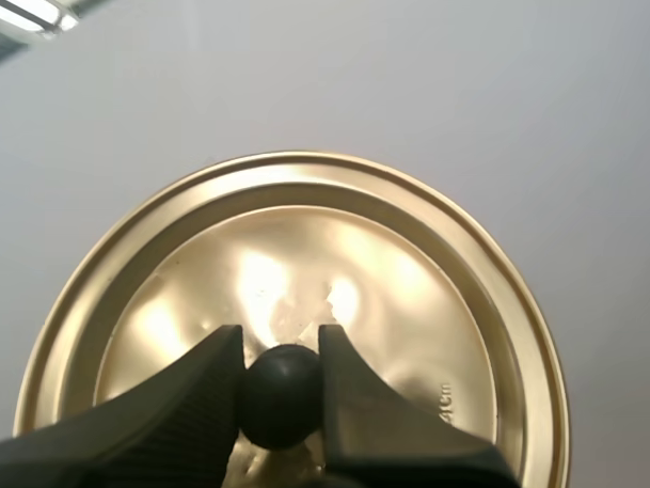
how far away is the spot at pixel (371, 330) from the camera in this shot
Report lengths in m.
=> Maybe 0.138m.
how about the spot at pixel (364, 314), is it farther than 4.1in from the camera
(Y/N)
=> Y
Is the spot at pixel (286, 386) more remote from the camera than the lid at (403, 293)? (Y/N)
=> N
